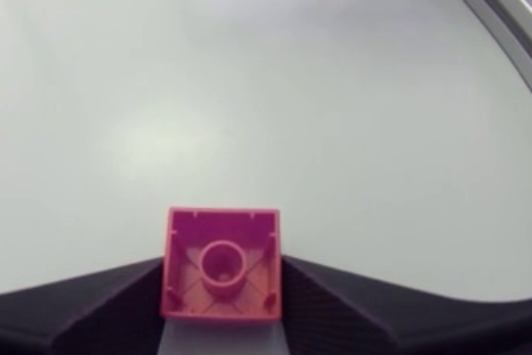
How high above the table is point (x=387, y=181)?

0.0 centimetres

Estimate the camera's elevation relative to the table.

11.8 centimetres

